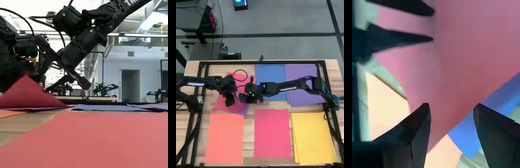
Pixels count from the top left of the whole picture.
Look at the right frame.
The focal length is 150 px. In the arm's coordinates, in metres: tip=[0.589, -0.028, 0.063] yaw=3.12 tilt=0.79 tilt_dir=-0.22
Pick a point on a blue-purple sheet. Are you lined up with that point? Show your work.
Blue-purple sheet: pixel (510, 93)
Where the gripper would land if lowered straight down: (492, 94)
Error right in the picture ≈ 0.017 m
Error up in the picture ≈ 0.004 m
Picture right, in the arm's axes = (cos(yaw), sin(yaw)) = (cos(3.12), sin(3.12)) = (-1.000, 0.022)
Picture up, in the arm's axes = (-sin(yaw), cos(yaw)) = (-0.022, -1.000)
Move = error right × picture right + error up × picture up = 0.017 × (-1.000, 0.022) + 0.004 × (-0.022, -1.000) = (-0.017, -0.004) m
Target = tip + move = (0.589, -0.028) + (-0.017, -0.004) = (0.572, -0.032) m
Distance to move = √((-0.017)² + (-0.004)²) = 0.017 m
Lined up (within 0.02 m)? 0.017 < 0.02, so yes
